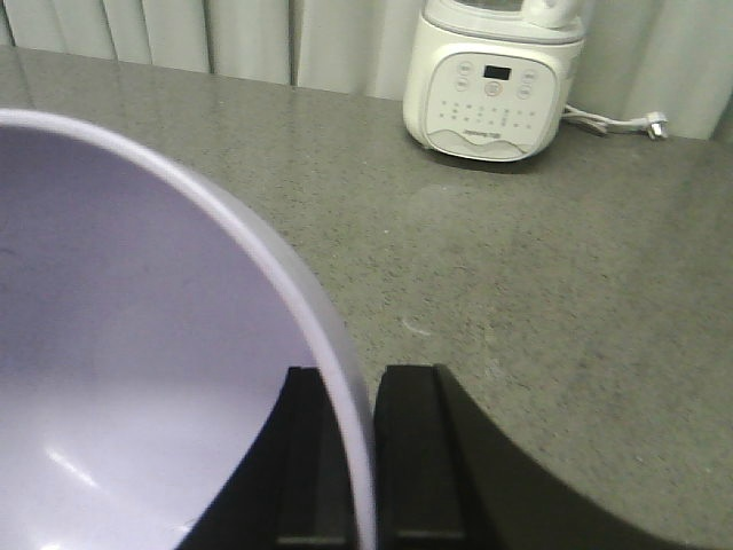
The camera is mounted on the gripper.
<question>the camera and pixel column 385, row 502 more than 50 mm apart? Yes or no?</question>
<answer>Yes</answer>
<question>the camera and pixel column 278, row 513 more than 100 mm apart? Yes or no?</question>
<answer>No</answer>
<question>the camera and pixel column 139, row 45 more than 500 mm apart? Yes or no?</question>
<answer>Yes</answer>
